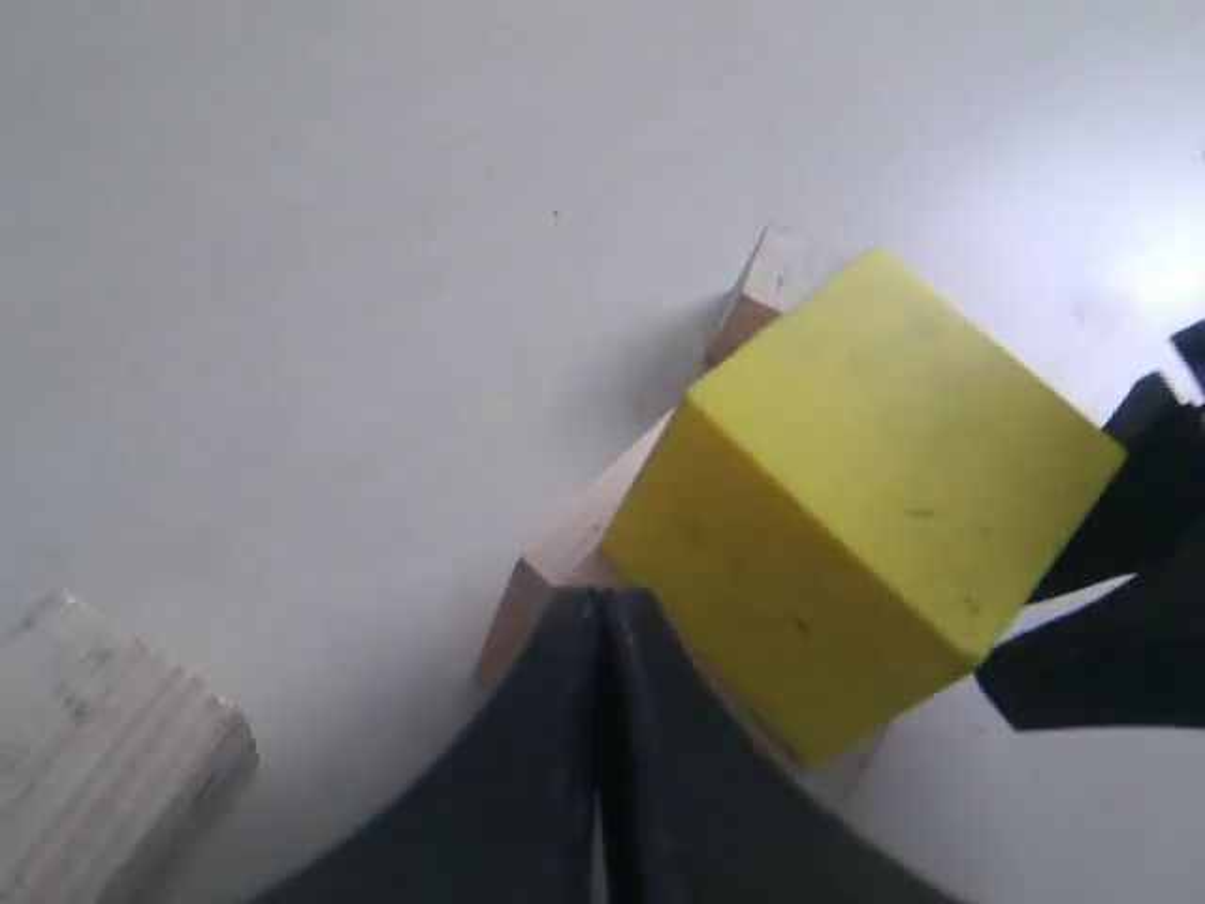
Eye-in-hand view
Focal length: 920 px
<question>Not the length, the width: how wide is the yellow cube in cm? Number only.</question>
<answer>5.9</answer>
